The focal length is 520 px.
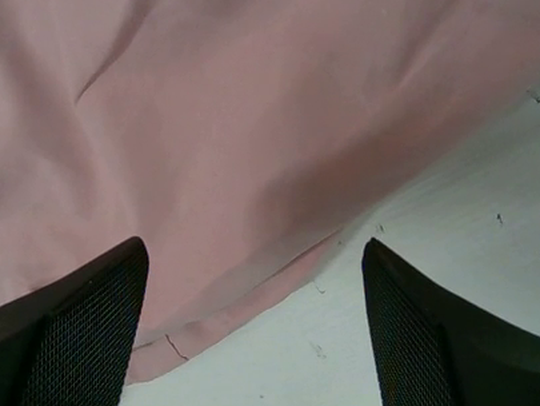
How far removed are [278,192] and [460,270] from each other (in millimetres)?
101

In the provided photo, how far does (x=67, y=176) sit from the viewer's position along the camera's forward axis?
0.27 m

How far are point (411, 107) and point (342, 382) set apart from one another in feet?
0.66

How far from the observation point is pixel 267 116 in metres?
0.19

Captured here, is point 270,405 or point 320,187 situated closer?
point 320,187

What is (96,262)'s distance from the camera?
0.12 m

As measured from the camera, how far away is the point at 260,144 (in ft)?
0.64

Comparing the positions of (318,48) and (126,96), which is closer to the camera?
(318,48)

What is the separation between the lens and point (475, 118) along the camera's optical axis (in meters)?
0.16

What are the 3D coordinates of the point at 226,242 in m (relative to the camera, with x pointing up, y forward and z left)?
(-0.016, 0.216, 0.018)

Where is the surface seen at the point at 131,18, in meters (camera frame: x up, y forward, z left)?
(0.068, 0.190, 0.051)

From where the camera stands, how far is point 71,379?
9.5 centimetres

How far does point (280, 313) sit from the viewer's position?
29.5cm

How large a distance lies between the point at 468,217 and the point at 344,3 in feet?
0.36

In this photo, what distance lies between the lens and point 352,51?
0.546 feet

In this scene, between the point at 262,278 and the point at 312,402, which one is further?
the point at 312,402

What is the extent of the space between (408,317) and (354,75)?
94 millimetres

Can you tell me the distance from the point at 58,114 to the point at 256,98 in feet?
0.37

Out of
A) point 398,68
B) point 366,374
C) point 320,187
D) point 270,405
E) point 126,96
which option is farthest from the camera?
point 270,405

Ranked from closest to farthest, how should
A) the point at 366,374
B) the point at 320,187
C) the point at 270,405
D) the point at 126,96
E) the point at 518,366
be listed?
the point at 518,366, the point at 320,187, the point at 126,96, the point at 366,374, the point at 270,405

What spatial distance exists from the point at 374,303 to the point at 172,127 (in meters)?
0.12

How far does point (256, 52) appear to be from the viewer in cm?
18.4

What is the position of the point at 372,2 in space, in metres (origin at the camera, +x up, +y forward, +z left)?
(0.061, 0.157, -0.031)
